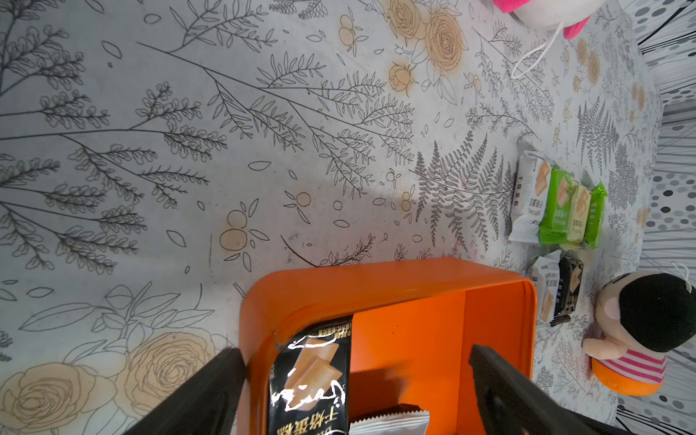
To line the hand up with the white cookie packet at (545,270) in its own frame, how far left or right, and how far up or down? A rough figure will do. right 214 mm / down 84 mm
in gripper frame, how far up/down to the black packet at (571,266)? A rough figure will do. down 94 mm
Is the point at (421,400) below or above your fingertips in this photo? below
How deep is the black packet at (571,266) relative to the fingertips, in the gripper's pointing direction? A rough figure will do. roughly 177 mm
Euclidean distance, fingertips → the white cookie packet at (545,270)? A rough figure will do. roughly 278 mm
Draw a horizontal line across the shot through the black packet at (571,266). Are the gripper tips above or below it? below
